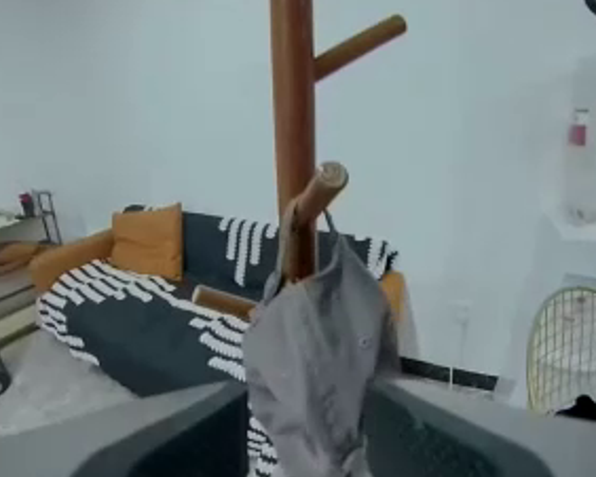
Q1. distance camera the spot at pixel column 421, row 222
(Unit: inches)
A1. 43.3 inches

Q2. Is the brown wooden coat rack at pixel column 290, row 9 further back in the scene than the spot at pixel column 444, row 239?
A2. no

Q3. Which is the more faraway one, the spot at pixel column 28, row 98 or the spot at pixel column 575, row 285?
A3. the spot at pixel column 28, row 98

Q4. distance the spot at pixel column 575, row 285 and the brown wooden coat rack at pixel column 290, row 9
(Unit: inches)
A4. 38.3 inches

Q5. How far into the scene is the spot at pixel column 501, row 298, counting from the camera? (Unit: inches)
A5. 40.8 inches

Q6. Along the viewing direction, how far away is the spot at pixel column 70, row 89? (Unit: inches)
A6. 69.1 inches

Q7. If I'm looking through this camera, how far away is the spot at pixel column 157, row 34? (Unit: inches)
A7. 53.1 inches

